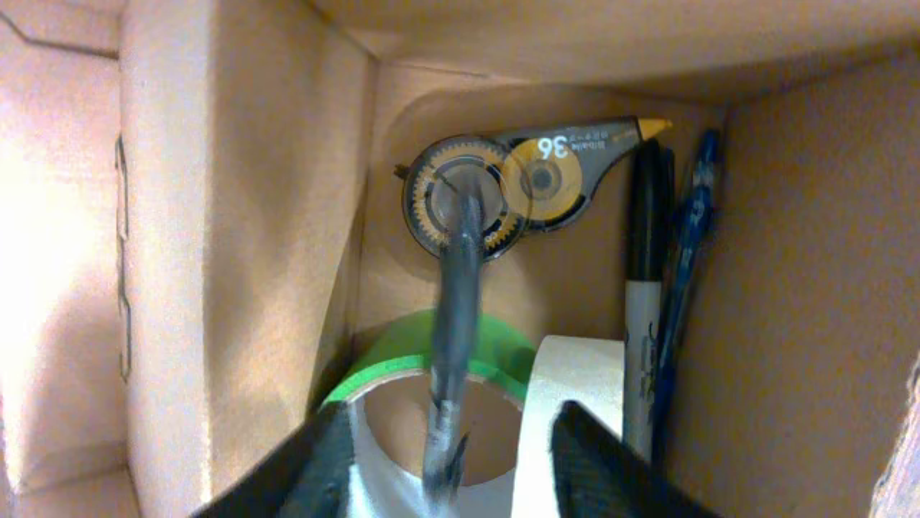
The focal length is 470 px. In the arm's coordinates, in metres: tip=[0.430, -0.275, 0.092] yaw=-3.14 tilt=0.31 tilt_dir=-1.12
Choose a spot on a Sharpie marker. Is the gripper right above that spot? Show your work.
Sharpie marker: pixel (650, 207)
Where the gripper would land: (491, 301)
Error right in the picture: about 0.058 m
Error up in the picture: about 0.040 m
Picture right, in the arm's axes = (cos(yaw), sin(yaw)) = (cos(-3.14), sin(-3.14)) = (-1.000, -0.002)
Picture up, in the arm's axes = (-sin(yaw), cos(yaw)) = (0.002, -1.000)
Move = error right * picture right + error up * picture up = 0.058 * (-1.000, -0.002) + 0.040 * (0.002, -1.000) = (-0.058, -0.040) m
Target = tip + move = (0.430, -0.275) + (-0.058, -0.040) = (0.372, -0.315) m
Distance to move = sqrt((-0.058)^2 + (-0.040)^2) = 0.070 m
Lined up (within 0.02 m)? 0.070 >= 0.02, so no
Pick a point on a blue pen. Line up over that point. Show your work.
Blue pen: pixel (695, 216)
Where the gripper would land: (491, 301)
Error right in the picture: about 0.072 m
Error up in the picture: about 0.037 m
Picture right, in the arm's axes = (cos(yaw), sin(yaw)) = (cos(-3.14), sin(-3.14)) = (-1.000, -0.002)
Picture up, in the arm's axes = (-sin(yaw), cos(yaw)) = (0.002, -1.000)
Move = error right * picture right + error up * picture up = 0.072 * (-1.000, -0.002) + 0.037 * (0.002, -1.000) = (-0.072, -0.037) m
Target = tip + move = (0.430, -0.275) + (-0.072, -0.037) = (0.358, -0.312) m
Distance to move = sqrt((-0.072)^2 + (-0.037)^2) = 0.081 m
Lined up before the move (within 0.02 m)? 0.081 >= 0.02, so no
